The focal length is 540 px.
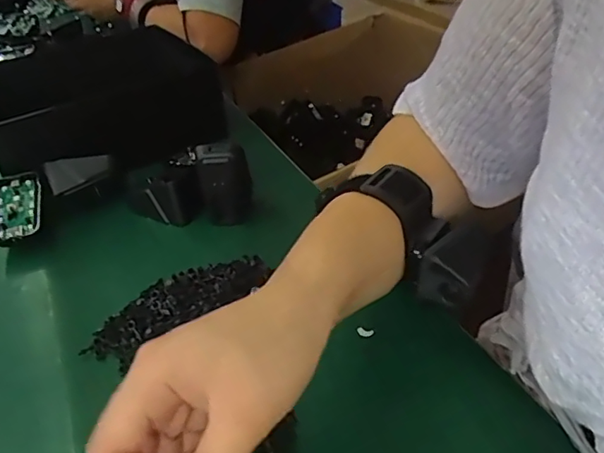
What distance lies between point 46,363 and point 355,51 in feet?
2.877

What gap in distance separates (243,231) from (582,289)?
30.8 cm

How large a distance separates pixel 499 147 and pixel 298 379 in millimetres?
186

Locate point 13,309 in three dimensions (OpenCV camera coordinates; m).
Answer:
(-0.217, 0.062, 0.394)

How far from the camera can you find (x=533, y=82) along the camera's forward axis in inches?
10.35

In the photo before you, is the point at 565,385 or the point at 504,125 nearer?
the point at 565,385

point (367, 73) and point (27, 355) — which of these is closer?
point (27, 355)

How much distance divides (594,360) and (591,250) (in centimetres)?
3.8

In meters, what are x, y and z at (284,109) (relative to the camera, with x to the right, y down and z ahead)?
(-0.033, -0.220, 1.009)

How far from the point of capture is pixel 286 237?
0.473 metres

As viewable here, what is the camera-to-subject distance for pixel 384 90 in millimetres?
1138

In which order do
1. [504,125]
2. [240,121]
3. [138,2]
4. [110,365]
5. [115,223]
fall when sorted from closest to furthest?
1. [504,125]
2. [110,365]
3. [115,223]
4. [240,121]
5. [138,2]

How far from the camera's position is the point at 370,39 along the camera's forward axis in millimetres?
1071

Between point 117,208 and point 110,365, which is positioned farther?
point 117,208

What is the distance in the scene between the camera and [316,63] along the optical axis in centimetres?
102.3

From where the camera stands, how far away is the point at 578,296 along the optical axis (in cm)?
19.6

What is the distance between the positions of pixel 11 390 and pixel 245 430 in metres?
0.214

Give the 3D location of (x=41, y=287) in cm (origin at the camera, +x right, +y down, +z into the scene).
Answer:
(-20.1, 4.7, 40.5)

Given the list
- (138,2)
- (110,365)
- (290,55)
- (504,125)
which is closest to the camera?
(504,125)

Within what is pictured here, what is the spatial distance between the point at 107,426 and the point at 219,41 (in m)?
0.678

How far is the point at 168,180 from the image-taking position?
461mm

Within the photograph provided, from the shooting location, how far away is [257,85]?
3.130 ft

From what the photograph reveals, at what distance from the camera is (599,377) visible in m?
0.192
